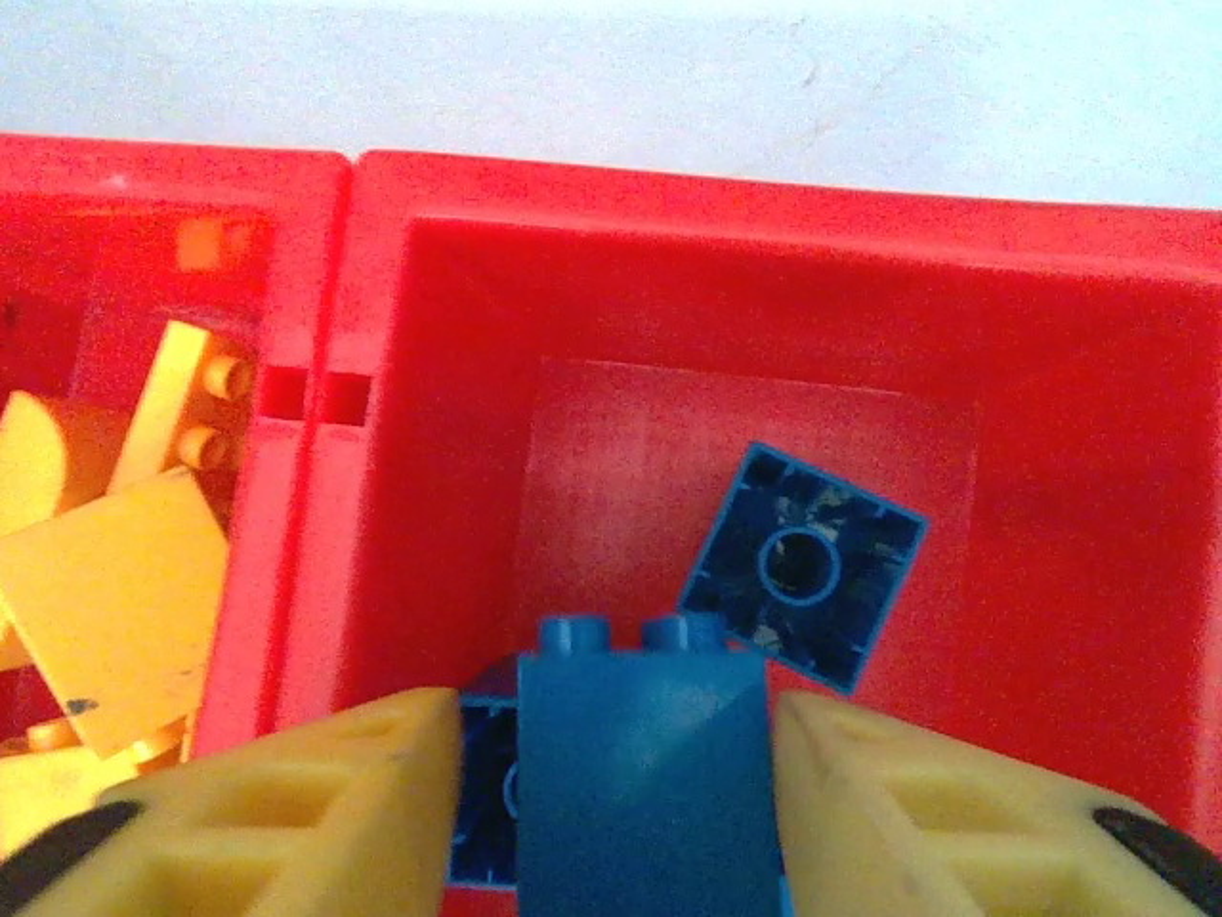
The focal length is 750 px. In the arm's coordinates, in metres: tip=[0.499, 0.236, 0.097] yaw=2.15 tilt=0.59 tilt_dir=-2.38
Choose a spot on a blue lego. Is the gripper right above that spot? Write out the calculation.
Blue lego: at (646, 820)
Where the gripper would land: (618, 726)
Error right in the picture ≈ 0.004 m
Error up in the picture ≈ -0.010 m
Picture right, in the arm's axes = (cos(yaw), sin(yaw)) = (cos(2.15), sin(2.15)) = (-0.547, 0.837)
Picture up, in the arm's axes = (-sin(yaw), cos(yaw)) = (-0.837, -0.547)
Move = error right · picture right + error up · picture up = 0.004 · (-0.547, 0.837) + (-0.010) · (-0.837, -0.547) = (0.006, 0.009) m
New position = tip + move = (0.499, 0.236) + (0.006, 0.009) = (0.505, 0.245) m
Length of the move = √(0.006² + 0.009²) = 0.011 m
Lined up (within 0.02 m)? 0.011 < 0.02, so yes
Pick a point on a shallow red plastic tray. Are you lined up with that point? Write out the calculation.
Shallow red plastic tray: at (96, 281)
Where the gripper would land: (618, 726)
Error right in the picture ≈ -0.117 m
Error up in the picture ≈ 0.078 m
Picture right, in the arm's axes = (cos(yaw), sin(yaw)) = (cos(2.15), sin(2.15)) = (-0.547, 0.837)
Picture up, in the arm's axes = (-sin(yaw), cos(yaw)) = (-0.837, -0.547)
Move = error right · picture right + error up · picture up = -0.117 · (-0.547, 0.837) + 0.078 · (-0.837, -0.547) = (-0.001, -0.141) m
New position = tip + move = (0.499, 0.236) + (-0.001, -0.141) = (0.498, 0.095) m
Length of the move = √((-0.001)² + (-0.141)²) = 0.141 m
Lined up (within 0.02 m)? 0.141 ≥ 0.02, so no
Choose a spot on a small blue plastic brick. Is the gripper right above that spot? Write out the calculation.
Small blue plastic brick: at (482, 851)
Where the gripper would land: (618, 726)
Error right in the picture ≈ -0.023 m
Error up in the picture ≈ -0.023 m
Picture right, in the arm's axes = (cos(yaw), sin(yaw)) = (cos(2.15), sin(2.15)) = (-0.547, 0.837)
Picture up, in the arm's axes = (-sin(yaw), cos(yaw)) = (-0.837, -0.547)
Move = error right · picture right + error up · picture up = -0.023 · (-0.547, 0.837) + (-0.023) · (-0.837, -0.547) = (0.032, -0.007) m
New position = tip + move = (0.499, 0.236) + (0.032, -0.007) = (0.531, 0.229) m
Length of the move = √(0.032² + (-0.007)²) = 0.033 m
Lined up (within 0.02 m)? 0.033 ≥ 0.02, so no
